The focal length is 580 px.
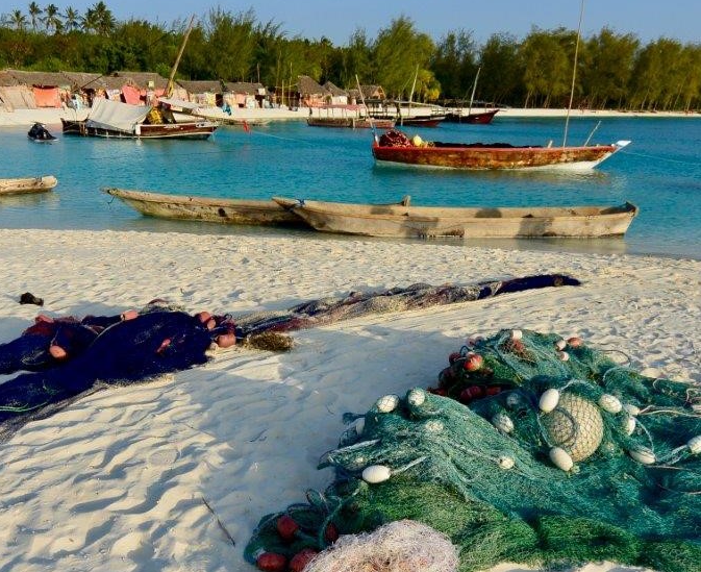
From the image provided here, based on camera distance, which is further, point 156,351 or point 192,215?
point 192,215

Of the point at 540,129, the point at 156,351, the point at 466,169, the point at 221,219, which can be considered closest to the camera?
the point at 156,351

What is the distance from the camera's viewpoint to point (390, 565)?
7.84ft

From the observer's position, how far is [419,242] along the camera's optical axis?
42.0 feet

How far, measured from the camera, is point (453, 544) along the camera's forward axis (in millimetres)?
2655

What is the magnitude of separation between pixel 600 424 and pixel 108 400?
136 inches

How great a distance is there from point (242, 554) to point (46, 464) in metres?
1.54

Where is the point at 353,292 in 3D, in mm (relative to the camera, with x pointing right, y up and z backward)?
(40, -80, -7461)

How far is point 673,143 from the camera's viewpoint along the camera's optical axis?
46790 millimetres

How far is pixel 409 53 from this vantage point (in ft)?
256

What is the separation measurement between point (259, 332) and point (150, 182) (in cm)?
1800

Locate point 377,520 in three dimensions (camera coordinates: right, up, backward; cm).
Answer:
(12, -107, -267)

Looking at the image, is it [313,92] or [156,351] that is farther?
[313,92]

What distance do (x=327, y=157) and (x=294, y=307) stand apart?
25809 millimetres

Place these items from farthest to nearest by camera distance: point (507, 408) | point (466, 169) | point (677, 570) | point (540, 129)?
point (540, 129)
point (466, 169)
point (507, 408)
point (677, 570)

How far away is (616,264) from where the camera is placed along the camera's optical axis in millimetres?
10191

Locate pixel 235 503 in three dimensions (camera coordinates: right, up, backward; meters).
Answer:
(-0.63, -1.20, -3.24)

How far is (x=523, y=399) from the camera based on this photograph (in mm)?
3634

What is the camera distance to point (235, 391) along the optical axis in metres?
4.59

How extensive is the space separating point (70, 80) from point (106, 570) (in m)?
58.2

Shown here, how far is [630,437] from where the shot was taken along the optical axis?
369cm

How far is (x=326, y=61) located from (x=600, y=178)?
6203 centimetres

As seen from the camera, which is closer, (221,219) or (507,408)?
(507,408)
